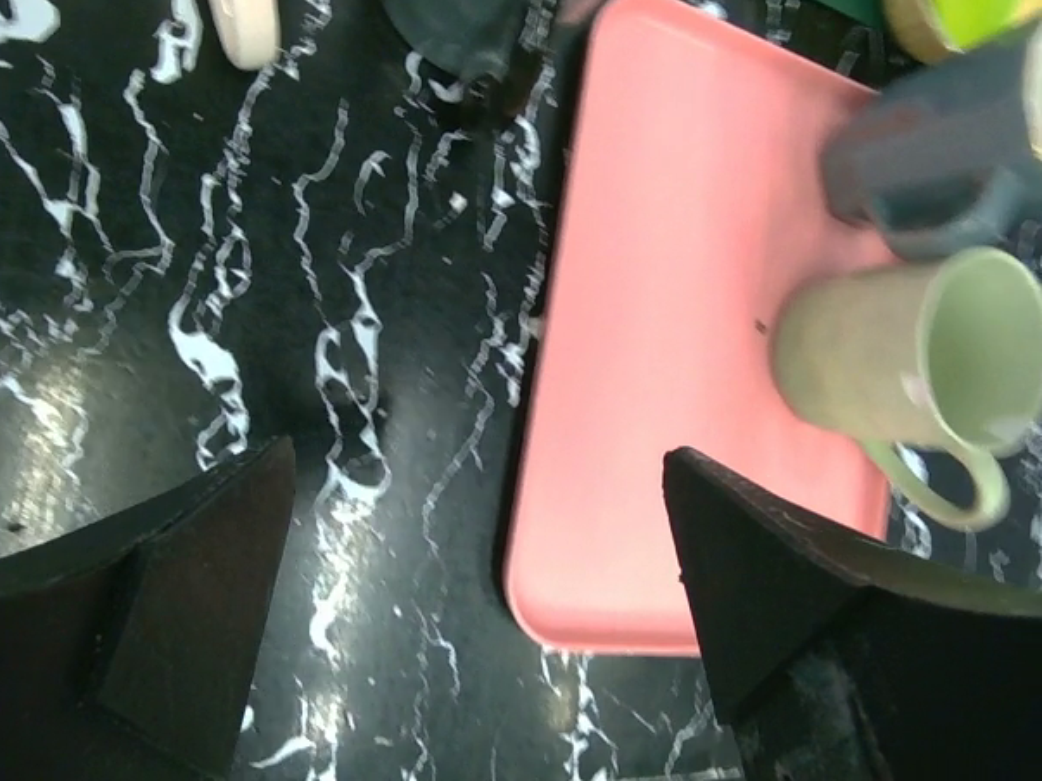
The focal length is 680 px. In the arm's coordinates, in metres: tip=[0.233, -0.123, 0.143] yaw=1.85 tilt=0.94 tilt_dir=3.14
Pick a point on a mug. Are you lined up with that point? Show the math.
Mug: pixel (906, 375)
Spot straight below the gripper: (364, 424)
Error right in the image ≈ 0.208 m
Error up in the image ≈ 0.022 m
Image right, in the arm's axes = (cos(yaw), sin(yaw)) = (cos(1.85), sin(1.85)) = (-0.276, 0.961)
Image up, in the arm's axes = (-sin(yaw), cos(yaw)) = (-0.961, -0.276)
Move = error right × image right + error up × image up = 0.208 × (-0.276, 0.961) + 0.022 × (-0.961, -0.276) = (-0.079, 0.194) m
Target = tip + move = (0.233, -0.123) + (-0.079, 0.194) = (0.154, 0.071) m
Length of the move = √((-0.079)² + 0.194²) = 0.209 m
Lined up (within 0.02 m)? 0.209 ≥ 0.02, so no
